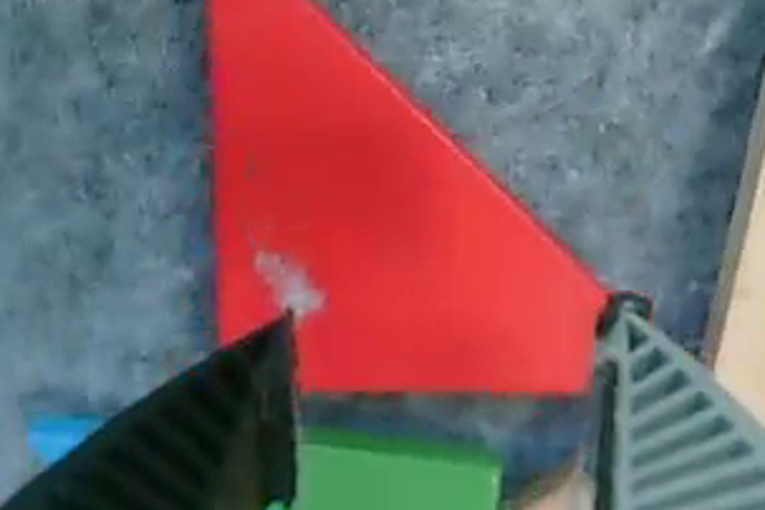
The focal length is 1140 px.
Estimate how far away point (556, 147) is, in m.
0.161
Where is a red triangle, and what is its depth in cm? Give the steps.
Position in the image: (357, 220)
Endpoints: (219, 331), (430, 117)
Size in the image = √((430 − 219)² + (331 − 117)²) = 301 px
Real size ≈ 4.3 cm
Distance = focal length × real size / size in the image = 1140 × 4.3 / 301 = 16.3 cm
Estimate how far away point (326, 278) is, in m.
0.158
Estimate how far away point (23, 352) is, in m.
0.173
